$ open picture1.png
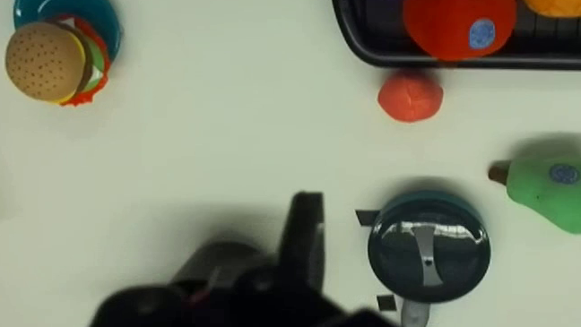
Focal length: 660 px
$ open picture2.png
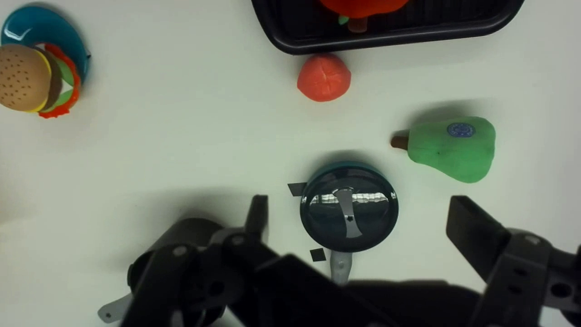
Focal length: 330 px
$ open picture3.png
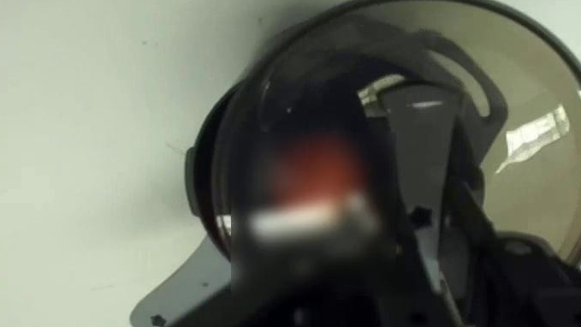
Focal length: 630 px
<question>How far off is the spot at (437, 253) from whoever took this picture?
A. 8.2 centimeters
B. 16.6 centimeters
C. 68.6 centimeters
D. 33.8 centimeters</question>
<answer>B. 16.6 centimeters</answer>
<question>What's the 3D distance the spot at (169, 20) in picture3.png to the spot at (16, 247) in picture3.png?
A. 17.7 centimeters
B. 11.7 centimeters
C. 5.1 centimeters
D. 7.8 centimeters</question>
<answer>A. 17.7 centimeters</answer>
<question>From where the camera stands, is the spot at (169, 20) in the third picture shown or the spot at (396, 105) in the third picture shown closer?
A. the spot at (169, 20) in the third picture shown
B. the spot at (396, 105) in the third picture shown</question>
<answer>B. the spot at (396, 105) in the third picture shown</answer>
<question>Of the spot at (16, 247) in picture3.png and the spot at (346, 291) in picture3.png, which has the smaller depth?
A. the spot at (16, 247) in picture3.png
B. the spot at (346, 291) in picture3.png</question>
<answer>B. the spot at (346, 291) in picture3.png</answer>
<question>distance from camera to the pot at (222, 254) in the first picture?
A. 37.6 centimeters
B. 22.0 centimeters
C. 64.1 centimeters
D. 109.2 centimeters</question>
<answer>C. 64.1 centimeters</answer>
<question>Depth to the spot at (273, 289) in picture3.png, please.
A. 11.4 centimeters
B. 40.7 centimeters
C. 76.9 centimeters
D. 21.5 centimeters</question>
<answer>A. 11.4 centimeters</answer>
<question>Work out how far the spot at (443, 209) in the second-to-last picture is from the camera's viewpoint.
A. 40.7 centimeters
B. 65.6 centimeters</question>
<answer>A. 40.7 centimeters</answer>
